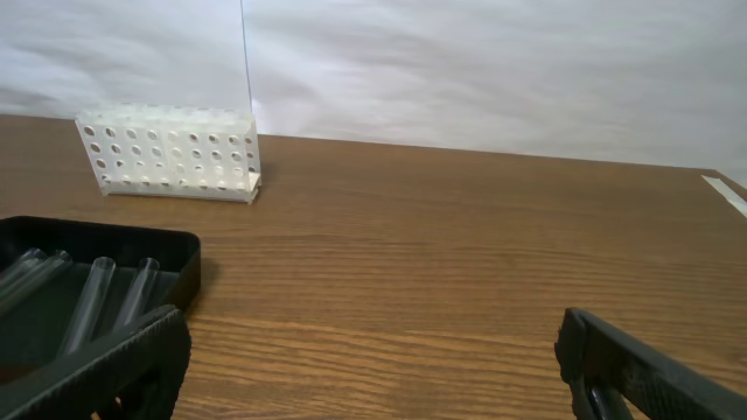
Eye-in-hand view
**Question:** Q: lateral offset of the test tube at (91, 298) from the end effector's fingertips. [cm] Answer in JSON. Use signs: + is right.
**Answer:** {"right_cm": -23.3}

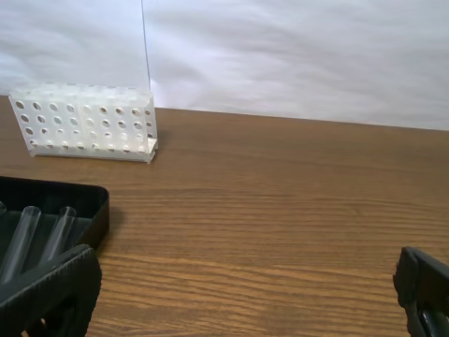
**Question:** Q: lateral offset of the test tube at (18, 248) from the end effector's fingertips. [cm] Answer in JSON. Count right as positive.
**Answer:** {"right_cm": -23.0}

